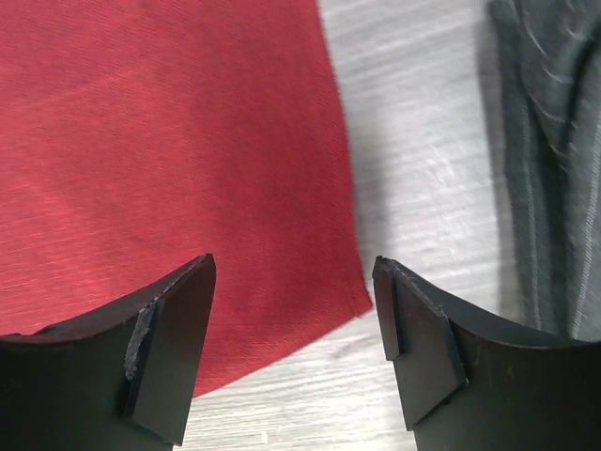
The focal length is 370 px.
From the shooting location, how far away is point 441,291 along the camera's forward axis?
10.5 cm

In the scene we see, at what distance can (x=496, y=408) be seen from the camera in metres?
0.063

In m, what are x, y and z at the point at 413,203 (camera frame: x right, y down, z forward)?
(0.050, -0.010, 0.166)

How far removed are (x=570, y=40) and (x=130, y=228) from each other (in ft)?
0.628

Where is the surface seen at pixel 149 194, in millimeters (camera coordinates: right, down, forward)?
(-75, -15, 180)

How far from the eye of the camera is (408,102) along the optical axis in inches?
6.06

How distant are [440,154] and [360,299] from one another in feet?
0.248

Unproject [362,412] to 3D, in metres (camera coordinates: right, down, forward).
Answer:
(0.033, 0.104, 0.203)

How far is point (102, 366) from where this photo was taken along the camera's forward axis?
0.068 metres

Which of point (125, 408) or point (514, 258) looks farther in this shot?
point (514, 258)

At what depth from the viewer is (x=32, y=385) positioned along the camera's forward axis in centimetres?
5.4

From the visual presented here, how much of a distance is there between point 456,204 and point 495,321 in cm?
9.0

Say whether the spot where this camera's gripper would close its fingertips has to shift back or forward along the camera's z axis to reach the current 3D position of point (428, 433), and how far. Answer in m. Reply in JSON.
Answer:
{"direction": "back", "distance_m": 0.055}

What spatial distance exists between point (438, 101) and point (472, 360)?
0.116 meters

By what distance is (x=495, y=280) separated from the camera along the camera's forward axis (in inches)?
6.77

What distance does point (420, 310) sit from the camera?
101mm

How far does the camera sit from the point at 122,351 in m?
0.075

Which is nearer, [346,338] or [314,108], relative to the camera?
[314,108]

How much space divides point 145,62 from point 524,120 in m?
0.160

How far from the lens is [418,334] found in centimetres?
10.2

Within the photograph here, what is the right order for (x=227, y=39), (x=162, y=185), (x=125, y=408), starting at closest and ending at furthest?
(x=125, y=408), (x=227, y=39), (x=162, y=185)

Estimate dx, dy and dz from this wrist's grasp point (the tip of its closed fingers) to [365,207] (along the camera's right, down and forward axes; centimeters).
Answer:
(3.2, -2.6, 2.0)

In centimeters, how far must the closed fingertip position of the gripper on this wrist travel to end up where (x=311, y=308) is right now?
3.9

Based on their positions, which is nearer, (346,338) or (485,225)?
(485,225)

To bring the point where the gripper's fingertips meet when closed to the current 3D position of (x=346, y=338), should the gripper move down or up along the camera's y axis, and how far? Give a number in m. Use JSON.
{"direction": "down", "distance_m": 0.041}

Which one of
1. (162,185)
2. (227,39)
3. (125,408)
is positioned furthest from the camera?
(162,185)

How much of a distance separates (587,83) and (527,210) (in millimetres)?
61
